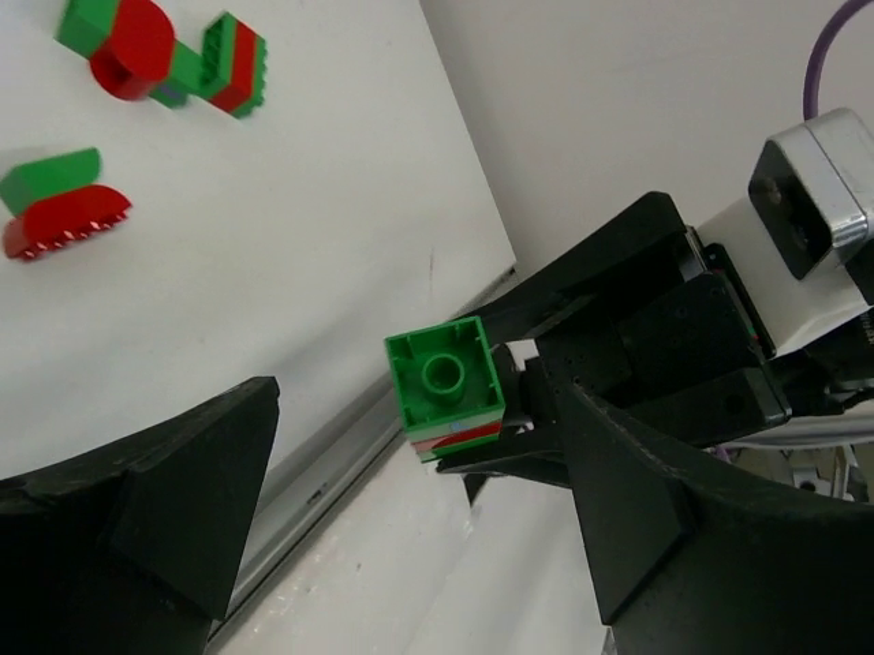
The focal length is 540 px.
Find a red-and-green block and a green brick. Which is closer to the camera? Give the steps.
Red-and-green block: at (235, 51), depth ≈ 41.1 cm
Green brick: at (447, 388), depth ≈ 17.2 cm
Comparison: 17.2 < 41.1
Answer: green brick
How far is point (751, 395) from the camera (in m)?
0.179
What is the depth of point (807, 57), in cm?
60.7
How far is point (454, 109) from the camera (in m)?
0.764
